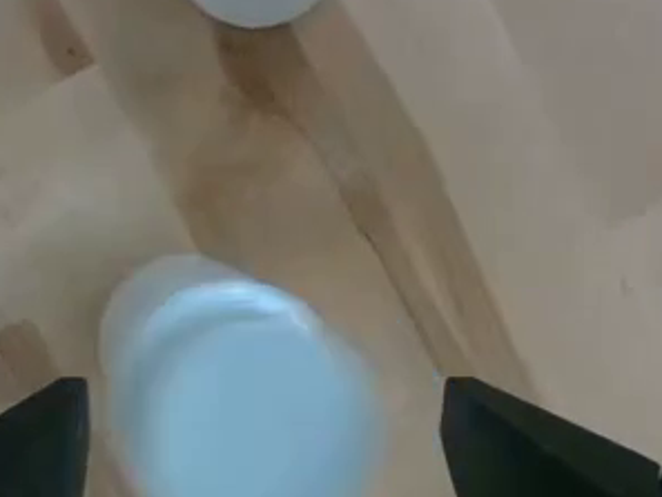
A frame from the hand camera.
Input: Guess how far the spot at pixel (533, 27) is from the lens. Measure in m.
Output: 0.197 m
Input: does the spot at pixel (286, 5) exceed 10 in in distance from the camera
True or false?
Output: False
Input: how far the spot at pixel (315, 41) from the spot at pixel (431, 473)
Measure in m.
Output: 0.117 m
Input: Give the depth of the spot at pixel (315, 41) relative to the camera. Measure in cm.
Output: 18.3 cm
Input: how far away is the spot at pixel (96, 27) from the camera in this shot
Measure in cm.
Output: 17.1 cm
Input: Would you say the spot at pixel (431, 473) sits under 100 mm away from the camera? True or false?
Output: False
